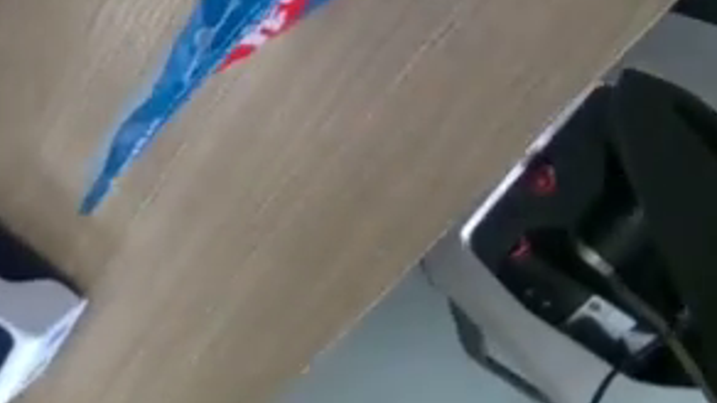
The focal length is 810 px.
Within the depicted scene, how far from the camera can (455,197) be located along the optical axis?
404 mm

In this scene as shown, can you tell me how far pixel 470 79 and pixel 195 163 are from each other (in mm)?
156

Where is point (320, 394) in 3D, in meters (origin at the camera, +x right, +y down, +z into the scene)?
(-0.077, 0.353, 1.520)

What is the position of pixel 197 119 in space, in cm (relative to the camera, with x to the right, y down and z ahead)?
(-8.6, -4.4, 42.1)

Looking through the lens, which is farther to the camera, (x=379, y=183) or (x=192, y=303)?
(x=192, y=303)

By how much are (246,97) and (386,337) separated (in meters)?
1.06

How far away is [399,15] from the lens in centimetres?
36.7

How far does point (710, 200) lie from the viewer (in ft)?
0.34

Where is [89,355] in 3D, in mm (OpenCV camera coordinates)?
(-183, 105, 535)

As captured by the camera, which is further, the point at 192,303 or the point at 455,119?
the point at 192,303

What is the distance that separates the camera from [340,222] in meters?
0.43

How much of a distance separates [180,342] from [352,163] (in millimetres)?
180

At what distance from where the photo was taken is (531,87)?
36.8 centimetres

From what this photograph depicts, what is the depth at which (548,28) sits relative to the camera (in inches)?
13.93

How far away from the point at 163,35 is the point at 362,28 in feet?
0.35

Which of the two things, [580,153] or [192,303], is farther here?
[580,153]

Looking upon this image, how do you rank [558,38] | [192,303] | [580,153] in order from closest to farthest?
[558,38] → [192,303] → [580,153]

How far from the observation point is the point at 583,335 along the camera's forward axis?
109.7 cm

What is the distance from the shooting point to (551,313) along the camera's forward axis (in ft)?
3.60

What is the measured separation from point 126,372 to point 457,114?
0.29 m

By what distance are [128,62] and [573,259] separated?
2.489ft

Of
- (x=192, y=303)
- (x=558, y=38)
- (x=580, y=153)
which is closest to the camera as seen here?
(x=558, y=38)

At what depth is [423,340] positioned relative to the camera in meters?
1.41
